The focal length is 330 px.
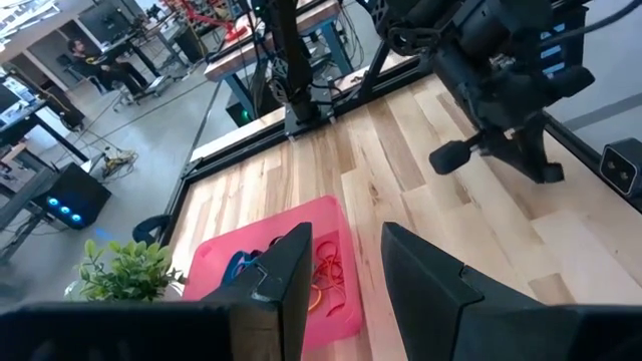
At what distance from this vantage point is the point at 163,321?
0.112 feet

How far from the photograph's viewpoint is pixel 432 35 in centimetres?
36.7

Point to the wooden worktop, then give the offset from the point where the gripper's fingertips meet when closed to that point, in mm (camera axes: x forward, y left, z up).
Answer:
(421,181), offset (395, -143, 23)

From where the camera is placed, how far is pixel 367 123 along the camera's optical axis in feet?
2.240

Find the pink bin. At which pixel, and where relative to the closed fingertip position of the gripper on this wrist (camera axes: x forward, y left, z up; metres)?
(269, 230), offset (0.405, 0.096, -0.055)

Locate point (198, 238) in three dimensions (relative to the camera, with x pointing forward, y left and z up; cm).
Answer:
(67.0, 25.9, -11.3)

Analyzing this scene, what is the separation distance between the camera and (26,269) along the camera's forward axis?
10.146ft

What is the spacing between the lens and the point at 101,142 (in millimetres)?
4444

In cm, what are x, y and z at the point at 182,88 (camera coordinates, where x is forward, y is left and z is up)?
(509.8, 222.8, 149.1)

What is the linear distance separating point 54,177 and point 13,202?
40.4 centimetres

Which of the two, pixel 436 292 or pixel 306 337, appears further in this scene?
pixel 306 337

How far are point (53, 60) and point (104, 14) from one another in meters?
0.948

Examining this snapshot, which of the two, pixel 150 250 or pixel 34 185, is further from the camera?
pixel 34 185

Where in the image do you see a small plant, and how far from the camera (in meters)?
[125,271], 0.451 meters

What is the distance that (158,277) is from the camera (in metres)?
0.483

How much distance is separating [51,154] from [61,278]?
213.9 cm

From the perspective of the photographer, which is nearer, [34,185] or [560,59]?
[560,59]

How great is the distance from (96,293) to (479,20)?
592 millimetres

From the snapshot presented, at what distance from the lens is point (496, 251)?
1.234ft

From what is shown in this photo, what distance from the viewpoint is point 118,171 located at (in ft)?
12.755
